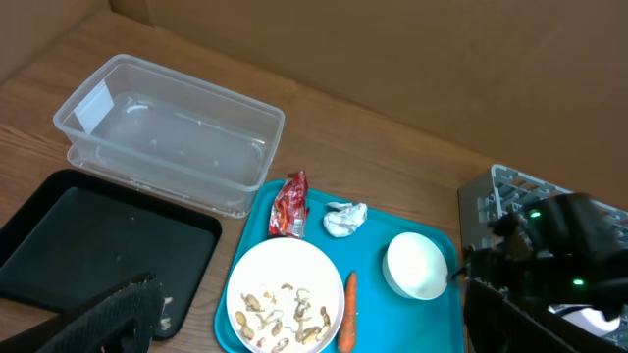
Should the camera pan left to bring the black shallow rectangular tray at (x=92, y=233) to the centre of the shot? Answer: yes
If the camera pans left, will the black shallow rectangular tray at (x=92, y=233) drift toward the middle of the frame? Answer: yes
